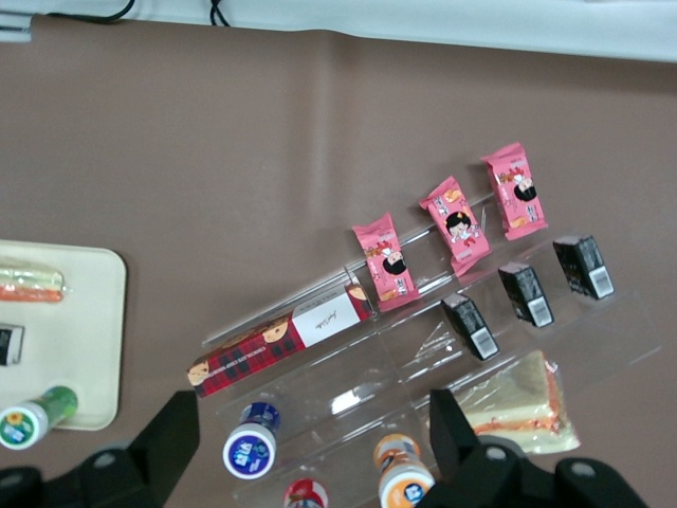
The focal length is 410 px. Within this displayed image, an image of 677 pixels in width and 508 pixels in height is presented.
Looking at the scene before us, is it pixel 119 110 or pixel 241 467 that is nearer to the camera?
pixel 241 467

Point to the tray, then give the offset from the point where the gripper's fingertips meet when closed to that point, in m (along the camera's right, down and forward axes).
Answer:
(90, 318), offset (-0.361, 0.040, 0.438)

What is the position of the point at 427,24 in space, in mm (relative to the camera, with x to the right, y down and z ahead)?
(124, -338, 595)

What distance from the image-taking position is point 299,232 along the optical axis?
60.0cm

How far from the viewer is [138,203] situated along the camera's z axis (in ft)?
1.94

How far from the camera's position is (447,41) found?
596 mm

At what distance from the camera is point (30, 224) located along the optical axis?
0.59 meters

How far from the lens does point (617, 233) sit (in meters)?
0.61

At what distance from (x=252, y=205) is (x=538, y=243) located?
42.6 cm

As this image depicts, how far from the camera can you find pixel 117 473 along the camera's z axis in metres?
0.09

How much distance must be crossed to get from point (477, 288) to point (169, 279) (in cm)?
45.2

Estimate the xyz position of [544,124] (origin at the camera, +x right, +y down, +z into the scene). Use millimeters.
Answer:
(300, -194, 603)

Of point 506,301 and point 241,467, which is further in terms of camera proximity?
point 506,301

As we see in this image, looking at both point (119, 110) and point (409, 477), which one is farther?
point (119, 110)

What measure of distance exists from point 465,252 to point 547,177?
19.1 centimetres

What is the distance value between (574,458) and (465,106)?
0.59m

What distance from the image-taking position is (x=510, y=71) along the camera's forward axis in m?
0.60

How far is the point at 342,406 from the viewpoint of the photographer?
1.973 feet
